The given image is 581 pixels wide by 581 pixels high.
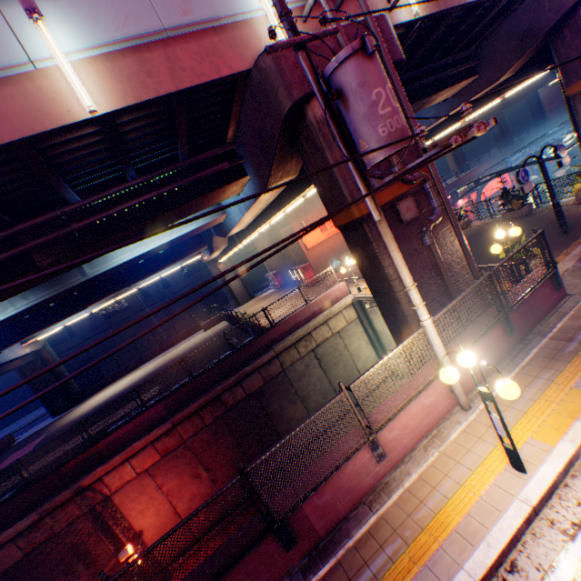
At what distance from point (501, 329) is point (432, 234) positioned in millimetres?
3111

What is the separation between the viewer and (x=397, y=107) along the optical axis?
173 inches

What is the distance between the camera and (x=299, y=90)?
272 inches

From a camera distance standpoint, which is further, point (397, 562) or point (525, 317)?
point (525, 317)

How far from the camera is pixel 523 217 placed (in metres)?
15.5

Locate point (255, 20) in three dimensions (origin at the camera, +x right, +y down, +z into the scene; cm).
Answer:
(-87, -687, 739)

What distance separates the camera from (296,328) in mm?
16910

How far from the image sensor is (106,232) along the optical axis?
30.0 ft

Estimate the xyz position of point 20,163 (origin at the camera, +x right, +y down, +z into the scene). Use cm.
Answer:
(-617, -292, 666)

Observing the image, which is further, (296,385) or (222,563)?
(296,385)

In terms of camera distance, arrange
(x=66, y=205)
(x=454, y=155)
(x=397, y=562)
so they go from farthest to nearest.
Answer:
(x=454, y=155) > (x=66, y=205) > (x=397, y=562)

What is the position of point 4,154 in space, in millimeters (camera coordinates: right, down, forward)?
(-6165, -2941, 6272)

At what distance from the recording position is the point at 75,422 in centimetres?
2367

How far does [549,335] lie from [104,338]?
9.42 metres

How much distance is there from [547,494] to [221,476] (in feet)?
47.8

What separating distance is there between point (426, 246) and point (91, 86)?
8968 millimetres

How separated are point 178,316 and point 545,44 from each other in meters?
47.7

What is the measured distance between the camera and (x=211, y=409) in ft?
49.0

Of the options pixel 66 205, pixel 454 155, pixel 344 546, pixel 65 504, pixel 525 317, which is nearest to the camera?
pixel 344 546

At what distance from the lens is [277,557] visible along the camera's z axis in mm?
5143

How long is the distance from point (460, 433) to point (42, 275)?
738 centimetres

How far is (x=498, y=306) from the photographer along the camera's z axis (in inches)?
285

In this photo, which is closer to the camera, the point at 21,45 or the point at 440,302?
the point at 21,45
